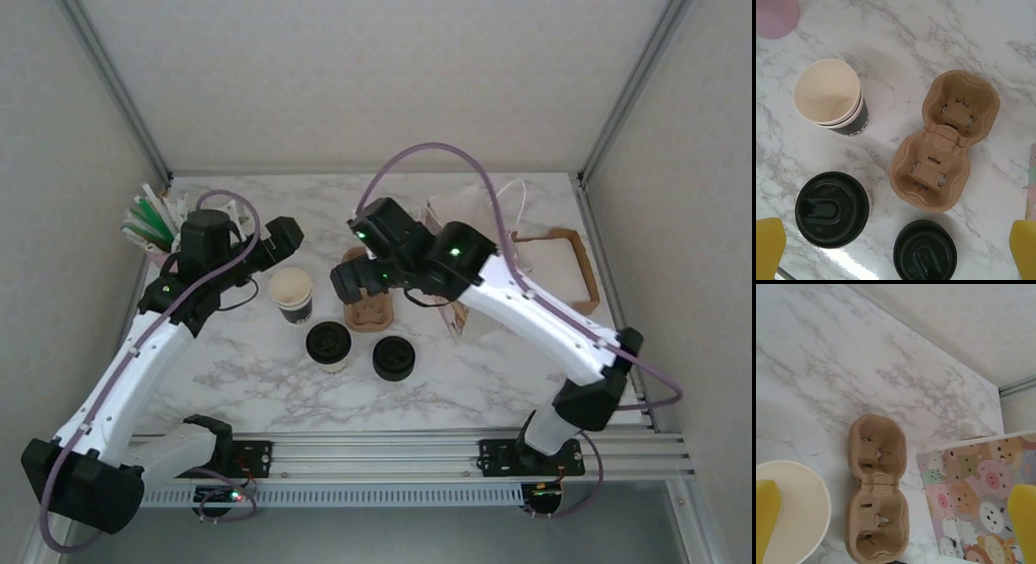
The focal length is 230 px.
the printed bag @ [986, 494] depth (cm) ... 37.0
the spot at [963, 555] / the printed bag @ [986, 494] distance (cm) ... 14.0
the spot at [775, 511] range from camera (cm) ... 9.3
